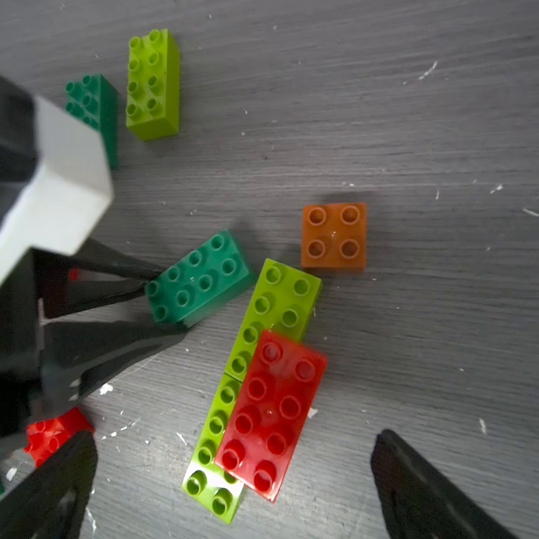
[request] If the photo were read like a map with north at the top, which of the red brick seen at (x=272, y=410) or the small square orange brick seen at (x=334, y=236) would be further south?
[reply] the red brick
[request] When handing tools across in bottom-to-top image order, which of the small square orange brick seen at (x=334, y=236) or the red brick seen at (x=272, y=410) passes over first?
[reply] the red brick
